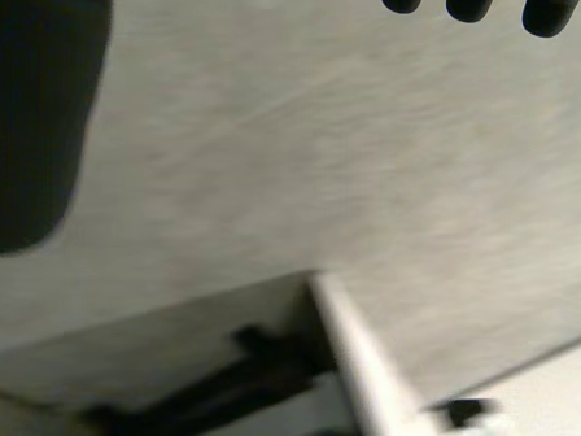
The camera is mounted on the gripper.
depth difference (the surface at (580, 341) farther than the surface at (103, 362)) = 0.63 m.
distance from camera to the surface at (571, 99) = 0.97 m.
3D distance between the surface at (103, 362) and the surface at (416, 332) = 0.86 m.
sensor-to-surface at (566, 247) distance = 1.37 m.
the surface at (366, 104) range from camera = 0.86 m.
